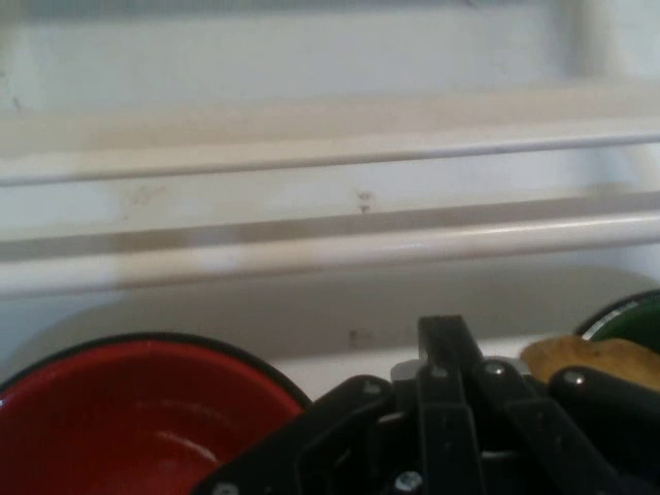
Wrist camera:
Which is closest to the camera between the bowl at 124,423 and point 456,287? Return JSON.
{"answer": "bowl at 124,423"}

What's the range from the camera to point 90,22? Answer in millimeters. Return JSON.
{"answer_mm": 364}

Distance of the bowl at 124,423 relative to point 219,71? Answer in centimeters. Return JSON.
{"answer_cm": 20.9}

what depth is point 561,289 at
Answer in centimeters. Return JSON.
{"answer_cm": 34.1}

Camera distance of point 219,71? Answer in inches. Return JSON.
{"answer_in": 14.5}

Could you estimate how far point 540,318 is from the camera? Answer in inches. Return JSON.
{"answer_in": 13.3}

